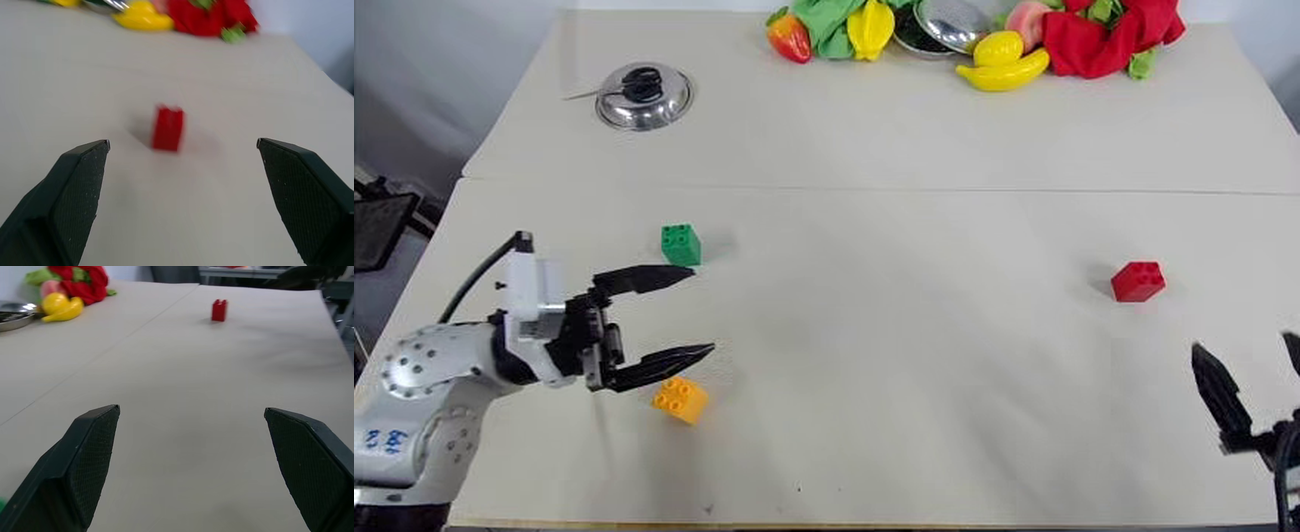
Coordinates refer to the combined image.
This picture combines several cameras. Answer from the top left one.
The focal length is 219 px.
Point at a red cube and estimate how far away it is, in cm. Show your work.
Location: (168, 128)
Endpoints: (164, 150), (171, 107)
Size in pixels = sqrt((171 - 164)^2 + (150 - 107)^2) = 44 px
Physical size: about 4.4 cm
Distance = focal length * physical size / size in pixels = 219 * 4.4 / 44 = 21.9 cm
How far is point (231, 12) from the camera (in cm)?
52.6
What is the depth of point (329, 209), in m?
0.060
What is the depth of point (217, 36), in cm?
58.4
